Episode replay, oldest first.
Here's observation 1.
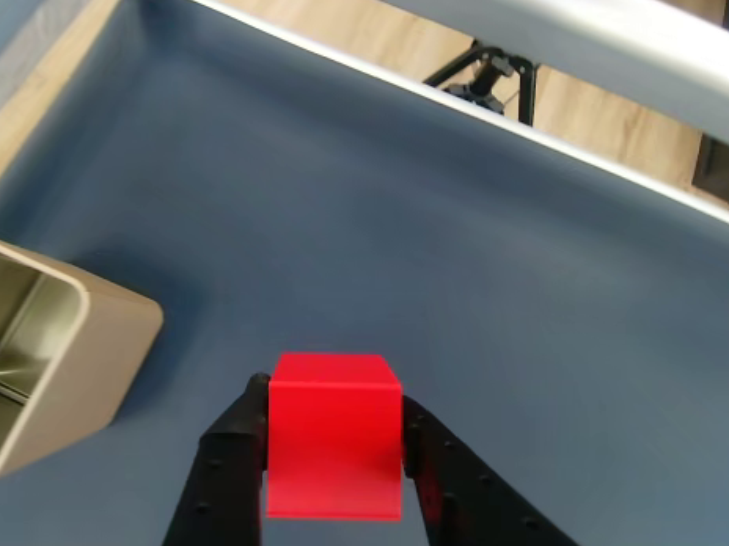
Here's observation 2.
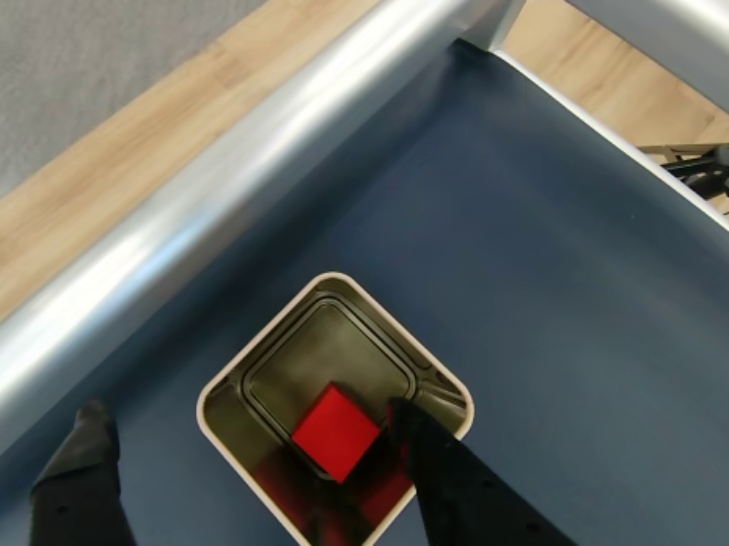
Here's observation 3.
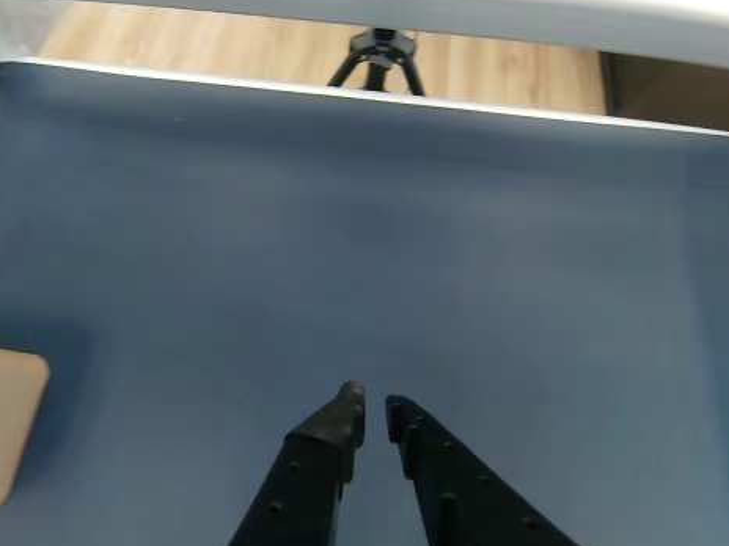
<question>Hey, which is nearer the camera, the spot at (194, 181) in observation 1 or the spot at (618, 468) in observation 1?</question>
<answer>The spot at (194, 181) in observation 1 is the nearer one.</answer>
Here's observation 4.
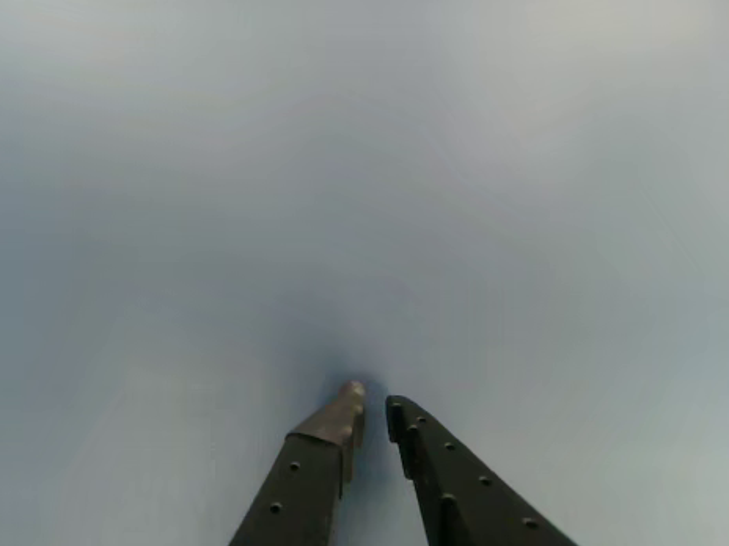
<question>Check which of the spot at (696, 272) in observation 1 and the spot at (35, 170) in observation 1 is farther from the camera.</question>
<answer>The farther one is the spot at (696, 272) in observation 1.</answer>
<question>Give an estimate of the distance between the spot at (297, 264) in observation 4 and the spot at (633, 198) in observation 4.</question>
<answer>My estimate is 11.7 cm.</answer>
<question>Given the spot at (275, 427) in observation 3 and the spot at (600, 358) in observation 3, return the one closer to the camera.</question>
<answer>Going with the spot at (275, 427) in observation 3.</answer>
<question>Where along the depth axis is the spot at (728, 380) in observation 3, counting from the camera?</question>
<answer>Somewhere near 25.6 cm.</answer>
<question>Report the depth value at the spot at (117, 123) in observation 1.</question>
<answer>I'd say 19.6 cm.</answer>
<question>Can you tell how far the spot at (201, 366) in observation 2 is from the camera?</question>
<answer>About 19.4 cm.</answer>
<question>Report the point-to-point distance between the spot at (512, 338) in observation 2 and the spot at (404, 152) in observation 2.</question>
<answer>It comes to 11.3 cm.</answer>
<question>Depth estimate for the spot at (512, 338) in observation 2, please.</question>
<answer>Around 21.5 cm.</answer>
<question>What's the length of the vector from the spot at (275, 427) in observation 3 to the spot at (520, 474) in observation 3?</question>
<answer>Approximately 13.6 cm.</answer>
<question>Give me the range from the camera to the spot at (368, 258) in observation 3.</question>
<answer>Estimated at 24.4 cm.</answer>
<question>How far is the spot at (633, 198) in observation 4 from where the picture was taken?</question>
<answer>Its depth is about 14.4 cm.</answer>
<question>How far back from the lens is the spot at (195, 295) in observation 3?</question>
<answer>The depth is 22.5 cm.</answer>
